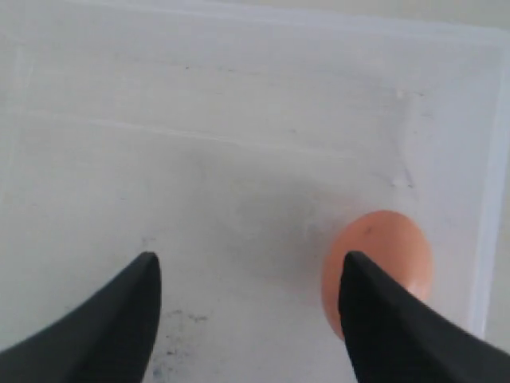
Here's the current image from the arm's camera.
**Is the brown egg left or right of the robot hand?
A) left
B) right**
B) right

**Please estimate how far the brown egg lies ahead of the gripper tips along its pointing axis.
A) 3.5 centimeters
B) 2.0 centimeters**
A) 3.5 centimeters

